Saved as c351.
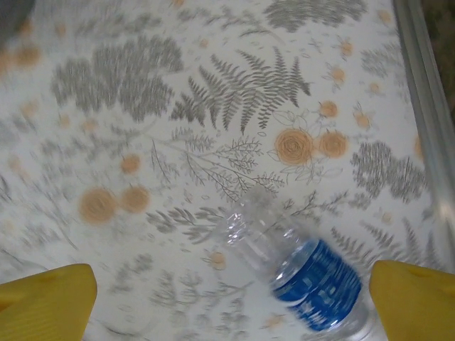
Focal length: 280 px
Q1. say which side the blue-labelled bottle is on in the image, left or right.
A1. right

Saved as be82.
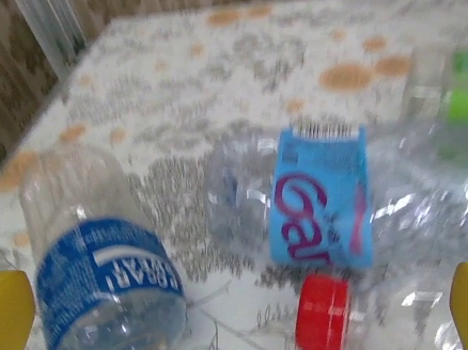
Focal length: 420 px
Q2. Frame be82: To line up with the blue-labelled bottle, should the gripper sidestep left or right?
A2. left

